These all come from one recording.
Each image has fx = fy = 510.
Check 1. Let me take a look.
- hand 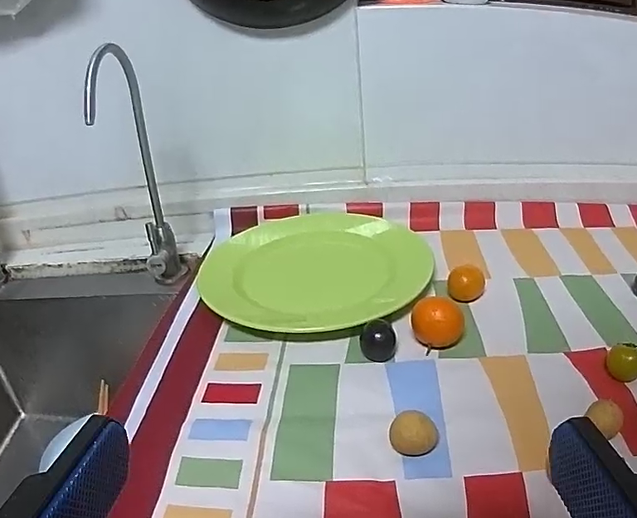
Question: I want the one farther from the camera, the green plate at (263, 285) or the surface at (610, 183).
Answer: surface at (610, 183)

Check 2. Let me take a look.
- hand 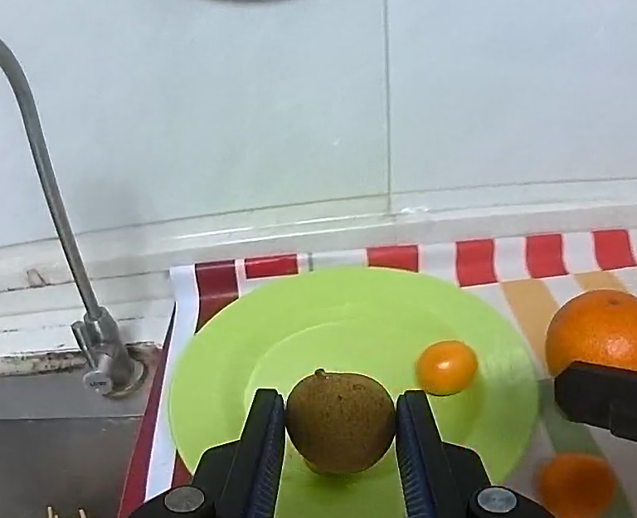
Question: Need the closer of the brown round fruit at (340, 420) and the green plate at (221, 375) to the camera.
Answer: brown round fruit

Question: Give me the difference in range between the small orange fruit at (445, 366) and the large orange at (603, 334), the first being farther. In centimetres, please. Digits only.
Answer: 14.8

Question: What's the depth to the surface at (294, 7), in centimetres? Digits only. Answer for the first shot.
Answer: 47.3

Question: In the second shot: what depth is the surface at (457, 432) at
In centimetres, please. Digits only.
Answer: 26.2

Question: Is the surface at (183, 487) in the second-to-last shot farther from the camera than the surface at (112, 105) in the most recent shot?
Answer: No.

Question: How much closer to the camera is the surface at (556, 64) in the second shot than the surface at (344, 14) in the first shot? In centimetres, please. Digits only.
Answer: 15.1

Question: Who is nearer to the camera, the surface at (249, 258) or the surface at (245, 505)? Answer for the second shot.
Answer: surface at (245, 505)

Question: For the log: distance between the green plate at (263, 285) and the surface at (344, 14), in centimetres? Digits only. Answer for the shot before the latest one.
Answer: 29.4

